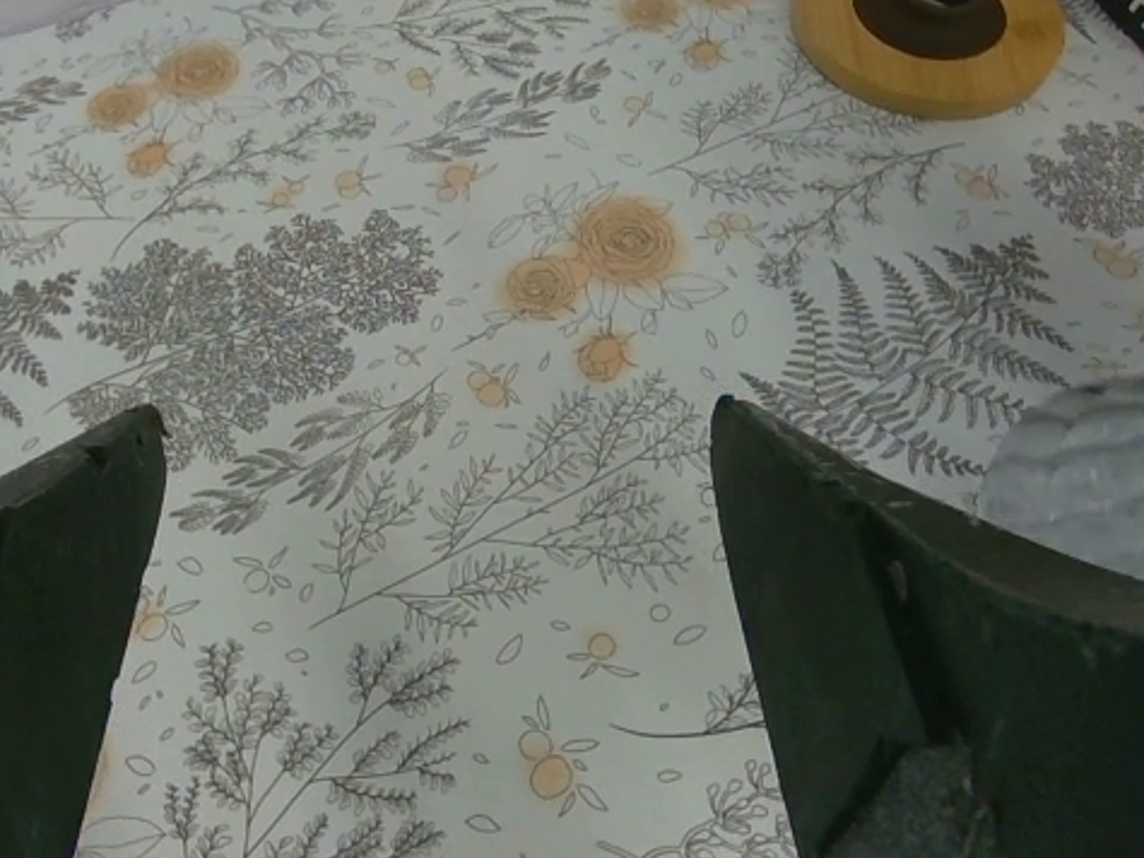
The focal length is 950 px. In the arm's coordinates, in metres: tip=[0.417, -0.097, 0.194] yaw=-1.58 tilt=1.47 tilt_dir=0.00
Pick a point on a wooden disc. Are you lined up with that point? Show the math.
Wooden disc: at (928, 22)
Where the gripper would land if it went straight down: (482, 697)
Error right in the image ≈ 0.208 m
Error up in the image ≈ 0.276 m
Image right, in the arm's axes = (cos(yaw), sin(yaw)) = (cos(-1.58), sin(-1.58)) = (-0.009, -1.000)
Image up, in the arm's axes = (-sin(yaw), cos(yaw)) = (1.000, -0.009)
Move = error right · image right + error up · image up = 0.208 · (-0.009, -1.000) + 0.276 · (1.000, -0.009) = (0.274, -0.210) m
New position = tip + move = (0.417, -0.097) + (0.274, -0.210) = (0.691, -0.307) m
Length of the move = √(0.274² + (-0.210)²) = 0.345 m
Lined up (within 0.02 m)? 0.345 ≥ 0.02, so no
